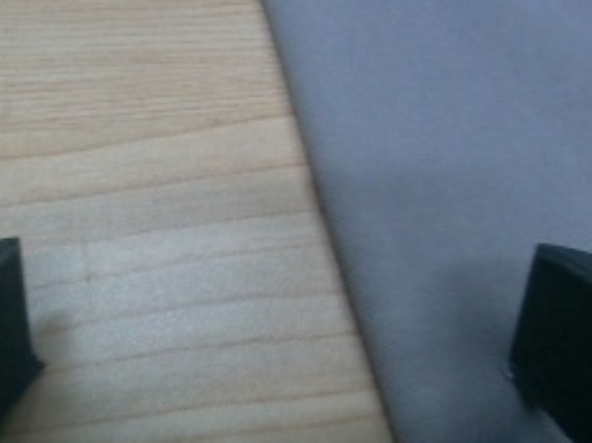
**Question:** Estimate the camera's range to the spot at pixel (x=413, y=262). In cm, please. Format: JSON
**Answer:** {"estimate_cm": 11.2}

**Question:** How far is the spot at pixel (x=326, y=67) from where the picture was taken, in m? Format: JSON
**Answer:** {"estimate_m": 0.129}

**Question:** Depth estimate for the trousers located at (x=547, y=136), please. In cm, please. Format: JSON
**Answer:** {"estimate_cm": 13.0}

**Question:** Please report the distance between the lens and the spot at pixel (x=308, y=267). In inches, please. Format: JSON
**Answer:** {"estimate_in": 4.2}

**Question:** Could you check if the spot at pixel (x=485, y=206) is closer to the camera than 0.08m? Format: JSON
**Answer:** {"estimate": false}

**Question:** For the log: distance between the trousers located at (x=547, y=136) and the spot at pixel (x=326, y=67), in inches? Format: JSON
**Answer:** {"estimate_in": 2.0}

